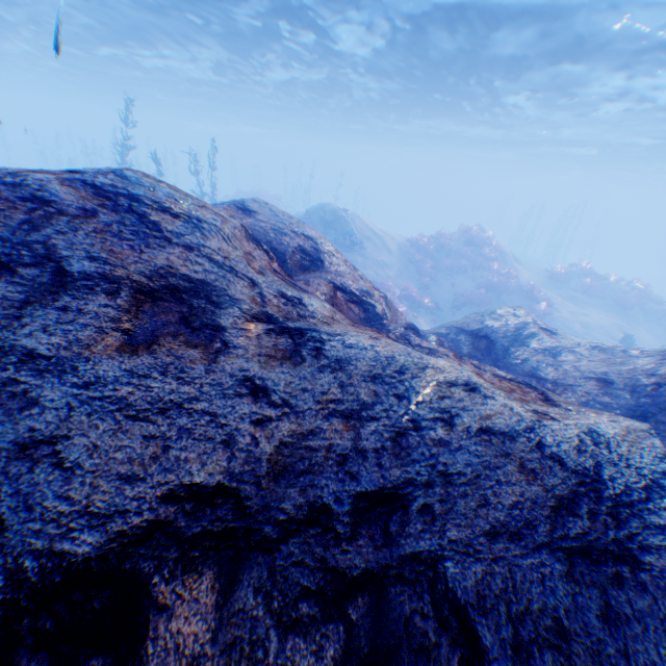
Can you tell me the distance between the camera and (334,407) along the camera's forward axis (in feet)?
8.61

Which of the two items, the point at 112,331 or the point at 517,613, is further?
the point at 112,331

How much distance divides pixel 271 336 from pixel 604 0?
672 inches

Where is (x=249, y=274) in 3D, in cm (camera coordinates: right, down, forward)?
(-82, -58, 327)

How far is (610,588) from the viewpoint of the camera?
1.86 m

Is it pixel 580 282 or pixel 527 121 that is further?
pixel 527 121

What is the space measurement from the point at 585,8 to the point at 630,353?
43.2ft

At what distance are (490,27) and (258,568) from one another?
1981 centimetres

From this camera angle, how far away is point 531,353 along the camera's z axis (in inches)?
289

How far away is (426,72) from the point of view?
19734mm

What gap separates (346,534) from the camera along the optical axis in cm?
215

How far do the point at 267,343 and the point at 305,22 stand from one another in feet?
64.6

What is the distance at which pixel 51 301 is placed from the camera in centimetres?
226

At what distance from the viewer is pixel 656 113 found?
21.1 m

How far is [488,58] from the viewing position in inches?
662

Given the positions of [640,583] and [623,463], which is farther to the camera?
[623,463]

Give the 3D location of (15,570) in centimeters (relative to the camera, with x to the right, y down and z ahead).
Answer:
(-150, 112, 157)

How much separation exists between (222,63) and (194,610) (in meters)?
30.7

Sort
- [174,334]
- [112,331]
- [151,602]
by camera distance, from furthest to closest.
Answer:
[174,334] → [112,331] → [151,602]

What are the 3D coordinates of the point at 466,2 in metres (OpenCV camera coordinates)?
(5.00, -12.36, 12.45)

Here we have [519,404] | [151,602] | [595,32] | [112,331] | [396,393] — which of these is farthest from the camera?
[595,32]

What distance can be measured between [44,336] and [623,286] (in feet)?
97.3

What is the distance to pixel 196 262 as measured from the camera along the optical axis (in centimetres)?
295
